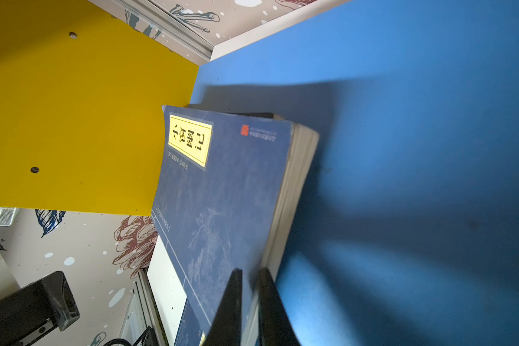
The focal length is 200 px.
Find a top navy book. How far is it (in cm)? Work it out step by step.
Position in the image: (227, 187)
Endpoints: (189, 303), (243, 115)
Apparent span = √((243 − 189)² + (303 − 115)²) = 196 px
Actual span ≈ 12.8 cm
Distance = focal length × actual span ÷ apparent span = 200 × 12.8 ÷ 196 = 13.1 cm
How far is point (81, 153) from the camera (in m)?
0.217
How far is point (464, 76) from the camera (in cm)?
7.2
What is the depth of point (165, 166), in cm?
24.8
